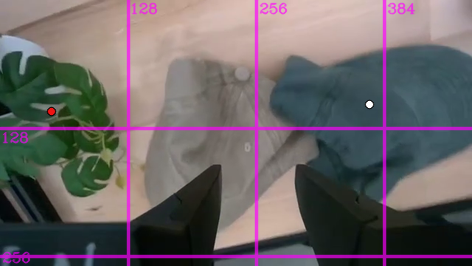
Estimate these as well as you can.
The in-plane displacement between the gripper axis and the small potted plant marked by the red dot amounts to 17.0 cm left and 0.6 cm up.
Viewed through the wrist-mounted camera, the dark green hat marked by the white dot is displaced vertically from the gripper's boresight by 0.8 cm up.
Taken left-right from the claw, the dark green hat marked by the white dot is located 10.9 cm right.
